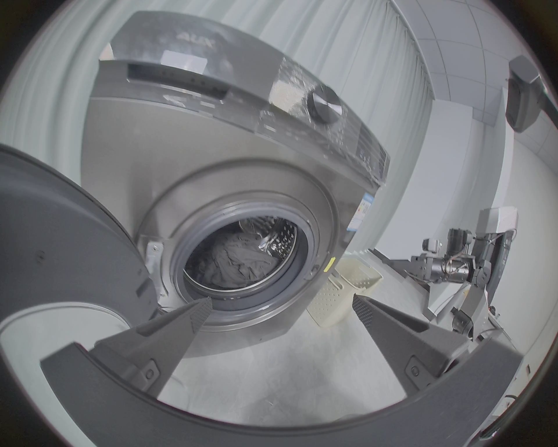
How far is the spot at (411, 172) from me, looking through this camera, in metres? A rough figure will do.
Somewhere near 1.71 metres.
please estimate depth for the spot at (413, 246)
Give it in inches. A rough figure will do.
Its depth is about 69 inches.
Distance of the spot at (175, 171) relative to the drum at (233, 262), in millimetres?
About 340 millimetres, straight-line.
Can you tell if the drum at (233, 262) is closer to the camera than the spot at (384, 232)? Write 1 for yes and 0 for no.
1
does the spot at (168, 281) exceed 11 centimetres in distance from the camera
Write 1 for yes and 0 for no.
1
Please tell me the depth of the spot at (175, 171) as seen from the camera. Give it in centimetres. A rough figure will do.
That's 15 centimetres.
